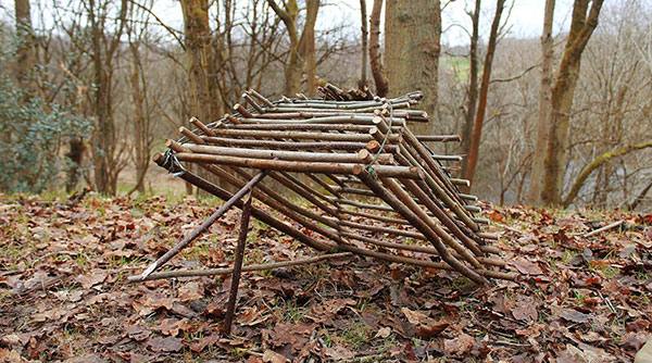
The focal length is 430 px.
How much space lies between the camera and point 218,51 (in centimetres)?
912

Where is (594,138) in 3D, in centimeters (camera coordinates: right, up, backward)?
(772, 123, -1234)

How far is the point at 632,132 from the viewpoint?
38.7 ft

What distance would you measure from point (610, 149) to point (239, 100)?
10797mm

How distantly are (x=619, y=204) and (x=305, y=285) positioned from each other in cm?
1151

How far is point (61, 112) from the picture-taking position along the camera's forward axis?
26.3 ft

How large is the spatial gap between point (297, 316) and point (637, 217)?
11.4 ft

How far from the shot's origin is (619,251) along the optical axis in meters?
2.88

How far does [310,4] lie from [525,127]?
10.4 metres

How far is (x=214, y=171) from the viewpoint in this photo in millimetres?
2115

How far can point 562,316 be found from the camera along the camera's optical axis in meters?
2.11

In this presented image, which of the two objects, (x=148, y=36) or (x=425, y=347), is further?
(x=148, y=36)

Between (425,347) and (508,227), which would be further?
(508,227)

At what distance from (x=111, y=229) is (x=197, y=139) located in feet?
5.66

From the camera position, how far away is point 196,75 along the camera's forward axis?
19.6 feet

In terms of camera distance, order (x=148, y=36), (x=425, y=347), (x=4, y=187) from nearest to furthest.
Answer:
(x=425, y=347)
(x=4, y=187)
(x=148, y=36)

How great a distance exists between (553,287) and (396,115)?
1.37 meters

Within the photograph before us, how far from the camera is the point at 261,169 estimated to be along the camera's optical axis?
67.2 inches

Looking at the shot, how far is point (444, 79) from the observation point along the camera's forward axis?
1580cm

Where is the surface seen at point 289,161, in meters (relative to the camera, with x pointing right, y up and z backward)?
(-0.14, 0.08, -1.67)

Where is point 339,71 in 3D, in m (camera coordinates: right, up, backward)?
(0.38, 3.11, -12.12)

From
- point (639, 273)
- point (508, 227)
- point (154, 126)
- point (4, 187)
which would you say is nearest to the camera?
point (639, 273)
